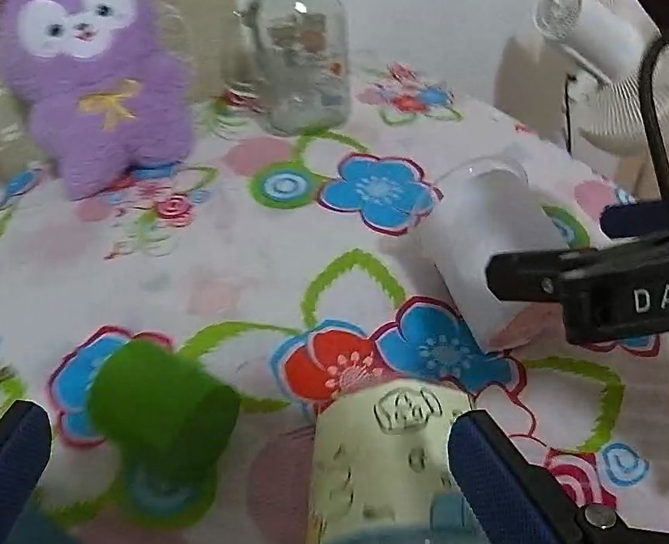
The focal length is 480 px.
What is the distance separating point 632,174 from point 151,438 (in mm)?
845

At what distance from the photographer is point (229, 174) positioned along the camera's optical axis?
0.36 m

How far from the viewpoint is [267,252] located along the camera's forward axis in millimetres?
294

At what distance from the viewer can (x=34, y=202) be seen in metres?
0.35

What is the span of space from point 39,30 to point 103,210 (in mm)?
151

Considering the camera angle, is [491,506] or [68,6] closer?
[491,506]

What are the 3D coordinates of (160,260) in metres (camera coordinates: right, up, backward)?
(-0.111, 0.007, -0.292)

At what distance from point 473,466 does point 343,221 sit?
0.23 meters

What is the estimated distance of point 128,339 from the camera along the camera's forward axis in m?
0.25

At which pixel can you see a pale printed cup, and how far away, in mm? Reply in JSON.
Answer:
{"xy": [386, 474], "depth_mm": 134}

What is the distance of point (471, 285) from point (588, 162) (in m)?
0.61

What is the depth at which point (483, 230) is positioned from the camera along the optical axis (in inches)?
8.61

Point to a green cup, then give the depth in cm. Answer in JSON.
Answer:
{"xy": [164, 411], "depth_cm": 16.9}

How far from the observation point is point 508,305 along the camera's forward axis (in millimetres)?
203

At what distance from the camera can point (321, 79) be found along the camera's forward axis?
0.36 m

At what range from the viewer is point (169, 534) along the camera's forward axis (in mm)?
174

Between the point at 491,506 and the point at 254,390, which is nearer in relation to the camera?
the point at 491,506

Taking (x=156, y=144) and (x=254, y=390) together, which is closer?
(x=254, y=390)

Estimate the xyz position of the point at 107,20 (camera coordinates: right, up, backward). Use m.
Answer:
(-0.160, 0.188, -0.290)
